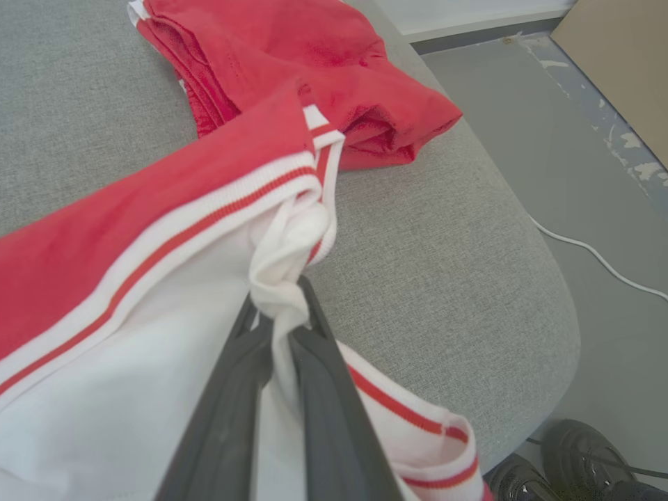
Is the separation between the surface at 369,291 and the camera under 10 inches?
yep
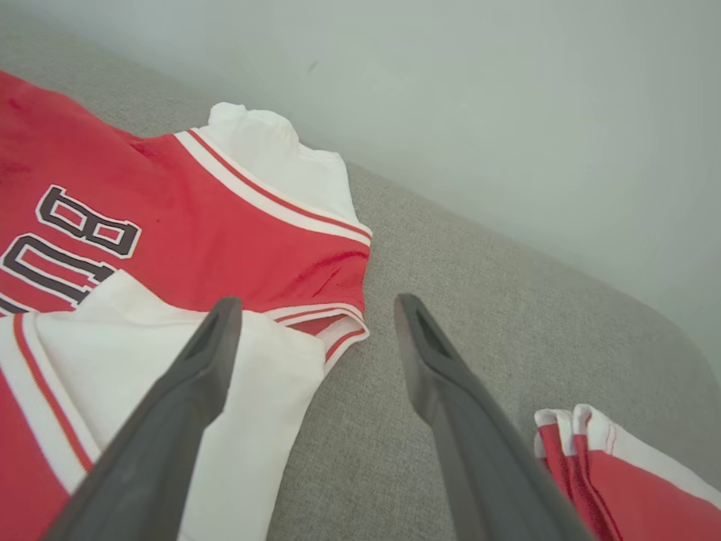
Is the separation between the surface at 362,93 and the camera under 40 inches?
yep
